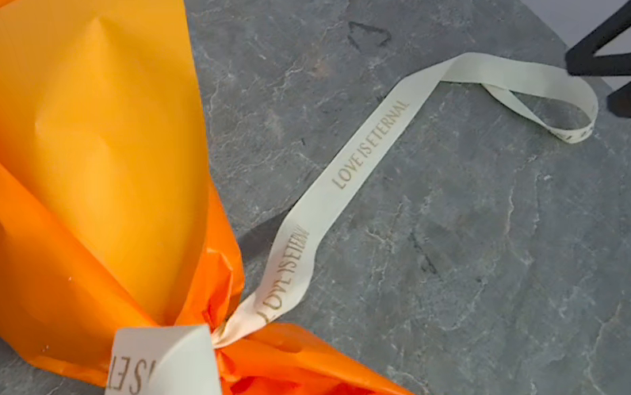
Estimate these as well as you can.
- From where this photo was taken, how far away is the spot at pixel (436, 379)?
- 34.3 cm.
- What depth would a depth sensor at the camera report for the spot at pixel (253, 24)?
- 43.4 cm.
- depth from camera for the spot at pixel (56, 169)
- 20.1 cm.
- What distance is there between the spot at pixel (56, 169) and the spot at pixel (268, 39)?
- 26.1 cm.
